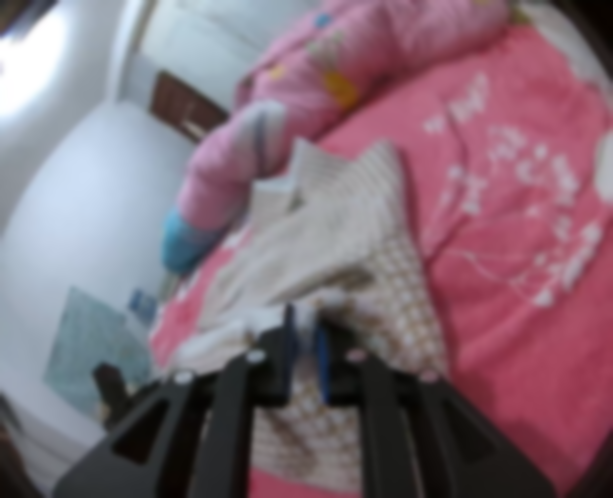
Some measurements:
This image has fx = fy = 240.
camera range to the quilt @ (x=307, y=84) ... 18.4 in
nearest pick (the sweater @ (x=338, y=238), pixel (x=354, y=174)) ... the sweater @ (x=338, y=238)
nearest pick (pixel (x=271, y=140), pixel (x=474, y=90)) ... pixel (x=474, y=90)
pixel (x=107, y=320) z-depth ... 67.3 in
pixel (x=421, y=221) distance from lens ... 7.7 in
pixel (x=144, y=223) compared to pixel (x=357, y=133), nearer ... pixel (x=357, y=133)
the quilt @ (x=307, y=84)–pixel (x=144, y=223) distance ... 96.5 in
